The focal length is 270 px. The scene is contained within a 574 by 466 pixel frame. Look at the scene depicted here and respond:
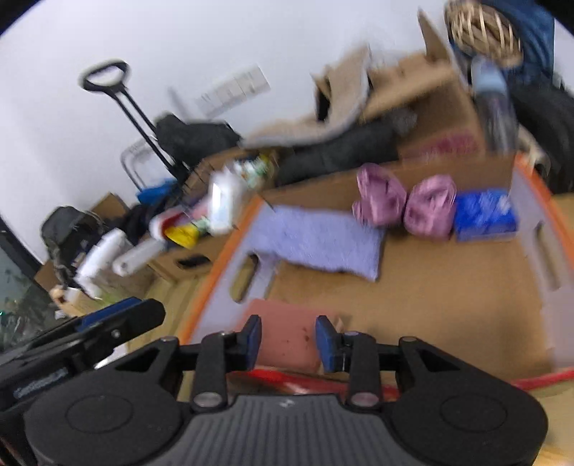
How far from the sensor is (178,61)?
0.651m

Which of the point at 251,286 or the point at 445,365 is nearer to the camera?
the point at 445,365

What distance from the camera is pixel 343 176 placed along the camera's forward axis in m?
0.289

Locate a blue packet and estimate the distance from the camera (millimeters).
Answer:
(484, 215), 213 millimeters

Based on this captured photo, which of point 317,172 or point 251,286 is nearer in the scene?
point 251,286

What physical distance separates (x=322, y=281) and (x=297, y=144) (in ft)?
0.738

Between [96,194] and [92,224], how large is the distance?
0.555 ft

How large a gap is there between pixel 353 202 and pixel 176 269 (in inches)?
11.73

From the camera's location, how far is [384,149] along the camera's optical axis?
0.297 metres

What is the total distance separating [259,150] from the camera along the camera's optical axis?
490 mm

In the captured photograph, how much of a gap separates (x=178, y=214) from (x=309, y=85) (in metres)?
0.560

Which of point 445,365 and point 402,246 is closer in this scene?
point 445,365

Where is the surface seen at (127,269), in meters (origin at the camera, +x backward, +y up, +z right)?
(-0.355, -0.016, -0.246)

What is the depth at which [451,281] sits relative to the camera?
0.218 meters

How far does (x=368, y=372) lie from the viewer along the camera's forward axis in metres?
0.069

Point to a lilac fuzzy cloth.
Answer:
[319, 240]

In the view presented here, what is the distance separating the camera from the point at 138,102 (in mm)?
774

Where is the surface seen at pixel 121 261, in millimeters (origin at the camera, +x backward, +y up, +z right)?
(-350, -3, -253)

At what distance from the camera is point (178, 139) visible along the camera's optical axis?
0.640 meters
